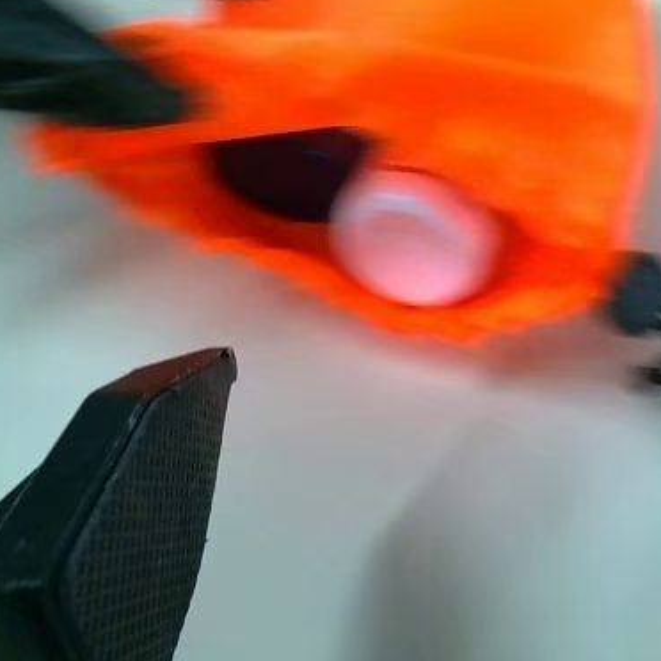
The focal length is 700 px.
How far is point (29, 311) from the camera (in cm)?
16.5
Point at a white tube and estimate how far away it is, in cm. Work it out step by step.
Location: (411, 235)
Edges: (338, 203), (488, 278)
Span in the image = √((488 − 338)² + (278 − 203)²) = 168 px
Physical span ≈ 3.6 cm
Depth = focal length × physical span / span in the image = 700 × 3.6 / 168 = 15.0 cm
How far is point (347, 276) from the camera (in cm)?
16.4
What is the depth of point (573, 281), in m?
0.149
